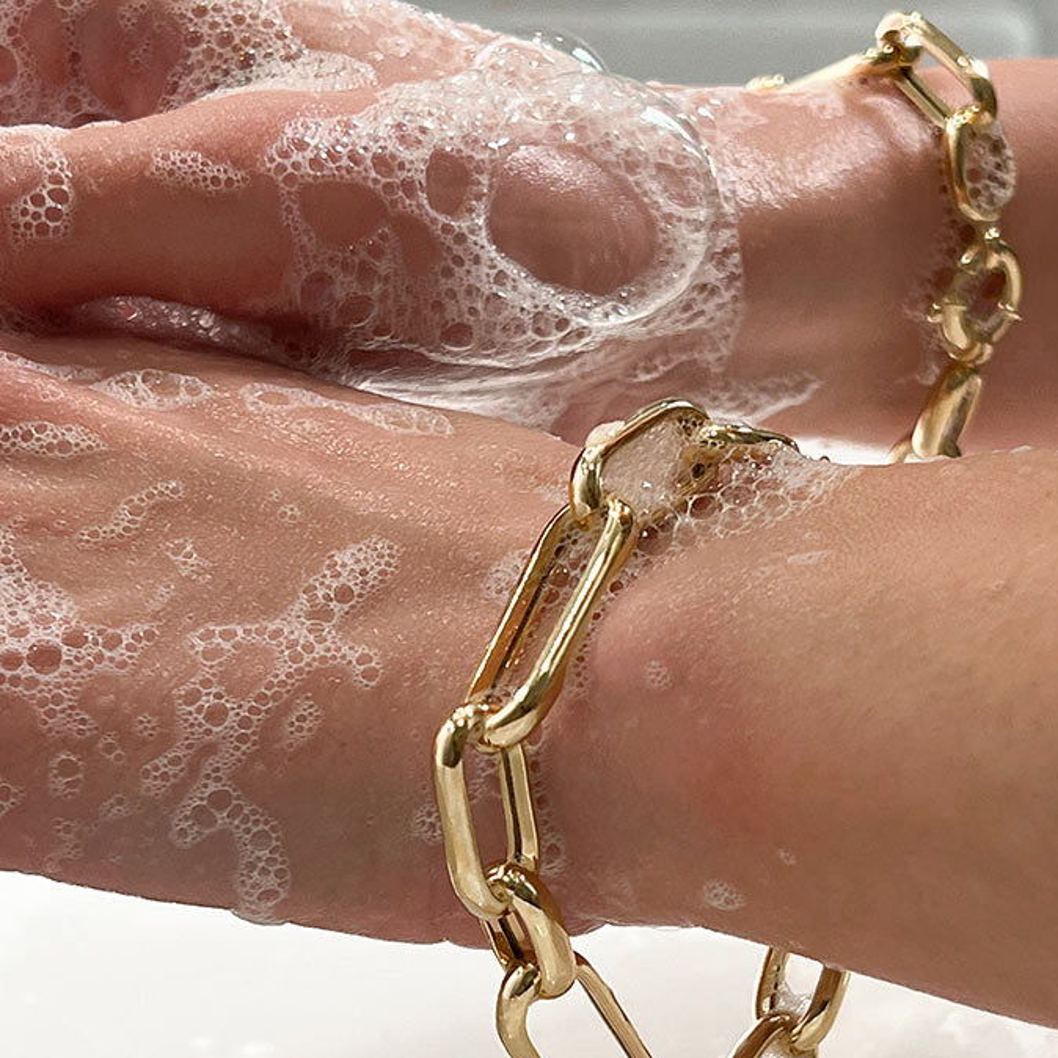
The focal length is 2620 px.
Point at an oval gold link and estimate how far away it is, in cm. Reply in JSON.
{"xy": [564, 634], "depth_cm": 28.0}
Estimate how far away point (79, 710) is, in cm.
30.2
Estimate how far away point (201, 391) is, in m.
0.33
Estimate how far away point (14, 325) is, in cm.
34.0
